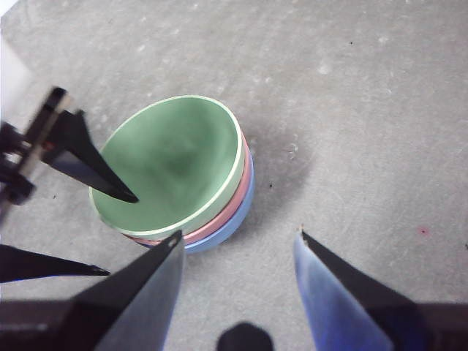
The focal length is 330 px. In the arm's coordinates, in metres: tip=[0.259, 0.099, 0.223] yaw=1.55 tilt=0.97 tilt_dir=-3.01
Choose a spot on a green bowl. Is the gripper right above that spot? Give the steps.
Green bowl: at (178, 153)
Where the gripper would land: (285, 326)
Error right in the image ≈ -0.102 m
Error up in the image ≈ 0.169 m
Image right, in the arm's axes = (cos(yaw), sin(yaw)) = (cos(1.55), sin(1.55)) = (0.021, 1.000)
Image up, in the arm's axes = (-sin(yaw), cos(yaw)) = (-1.000, 0.021)
Move = error right · image right + error up · image up = -0.102 · (0.021, 1.000) + 0.169 · (-1.000, 0.021) = (-0.171, -0.098) m
Target = tip + move = (0.259, 0.099) + (-0.171, -0.098) = (0.088, 0.001) m
Distance to move = √((-0.171)² + (-0.098)²) = 0.197 m
Lined up (within 0.02 m)? 0.197 ≥ 0.02, so no
